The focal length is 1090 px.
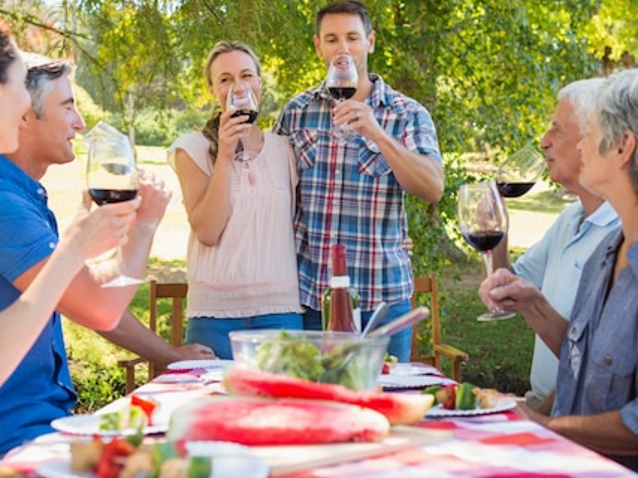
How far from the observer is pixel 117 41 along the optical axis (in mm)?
5234

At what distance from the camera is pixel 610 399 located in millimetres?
2533

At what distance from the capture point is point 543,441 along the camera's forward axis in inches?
81.3

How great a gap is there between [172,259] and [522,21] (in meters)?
7.92

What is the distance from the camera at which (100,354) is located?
27.4 feet

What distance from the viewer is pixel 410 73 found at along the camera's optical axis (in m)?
6.90

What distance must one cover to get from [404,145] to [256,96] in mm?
565

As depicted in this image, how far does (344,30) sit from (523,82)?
11.7 ft

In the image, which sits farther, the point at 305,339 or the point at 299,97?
the point at 299,97

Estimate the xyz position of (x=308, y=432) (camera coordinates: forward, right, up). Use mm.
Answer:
(1960, -18, -345)

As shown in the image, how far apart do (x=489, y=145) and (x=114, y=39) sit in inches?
123

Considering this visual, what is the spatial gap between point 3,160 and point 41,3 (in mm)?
2786

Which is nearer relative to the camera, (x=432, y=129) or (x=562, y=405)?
(x=562, y=405)

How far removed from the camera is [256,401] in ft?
6.80

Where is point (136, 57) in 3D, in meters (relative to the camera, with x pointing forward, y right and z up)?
(5.40, -0.90, 0.89)

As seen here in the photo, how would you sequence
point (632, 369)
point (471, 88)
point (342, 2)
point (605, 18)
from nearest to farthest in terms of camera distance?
point (632, 369), point (342, 2), point (471, 88), point (605, 18)

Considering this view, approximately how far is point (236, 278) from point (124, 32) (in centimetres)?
197

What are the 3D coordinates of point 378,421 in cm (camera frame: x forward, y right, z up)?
(201, 11, -34)

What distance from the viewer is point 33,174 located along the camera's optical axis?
3.22m

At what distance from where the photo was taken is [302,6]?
5861 mm

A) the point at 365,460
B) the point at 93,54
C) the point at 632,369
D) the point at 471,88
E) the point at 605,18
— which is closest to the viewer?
the point at 365,460

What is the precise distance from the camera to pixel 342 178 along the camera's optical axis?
3954 millimetres

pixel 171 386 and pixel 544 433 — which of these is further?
pixel 171 386
